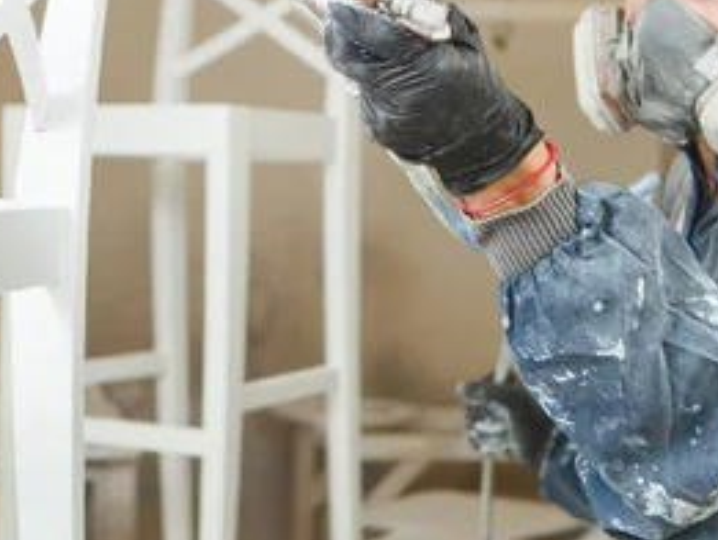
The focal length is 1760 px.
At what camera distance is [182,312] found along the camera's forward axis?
2.54 metres

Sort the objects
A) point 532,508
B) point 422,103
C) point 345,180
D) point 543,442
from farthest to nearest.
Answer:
point 532,508
point 345,180
point 543,442
point 422,103

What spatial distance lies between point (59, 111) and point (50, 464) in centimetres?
29

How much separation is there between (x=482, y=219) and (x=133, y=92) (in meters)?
1.68

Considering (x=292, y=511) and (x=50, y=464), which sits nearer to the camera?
(x=50, y=464)

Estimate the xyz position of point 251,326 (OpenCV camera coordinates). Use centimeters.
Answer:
(-17, 9, 279)

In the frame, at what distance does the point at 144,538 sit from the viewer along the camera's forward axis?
8.99 feet

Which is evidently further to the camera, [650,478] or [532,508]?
[532,508]

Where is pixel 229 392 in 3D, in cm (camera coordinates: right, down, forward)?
(-15, 15, 211)

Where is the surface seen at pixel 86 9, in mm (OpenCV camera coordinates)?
(-225, -216, 1446)

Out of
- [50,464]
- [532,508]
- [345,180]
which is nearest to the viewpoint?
[50,464]

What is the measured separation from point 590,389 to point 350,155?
132 cm

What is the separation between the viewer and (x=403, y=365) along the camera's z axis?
2840 millimetres

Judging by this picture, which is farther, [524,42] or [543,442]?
[524,42]

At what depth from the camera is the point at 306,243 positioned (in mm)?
2801

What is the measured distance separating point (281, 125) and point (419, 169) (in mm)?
1011

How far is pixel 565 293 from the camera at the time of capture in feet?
3.63

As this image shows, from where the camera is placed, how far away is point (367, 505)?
285cm

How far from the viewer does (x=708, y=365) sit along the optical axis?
1.14 metres

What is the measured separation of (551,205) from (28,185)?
508 millimetres

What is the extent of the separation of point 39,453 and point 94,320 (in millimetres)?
1342

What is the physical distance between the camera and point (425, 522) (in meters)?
2.80

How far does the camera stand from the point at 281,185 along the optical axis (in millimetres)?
2802
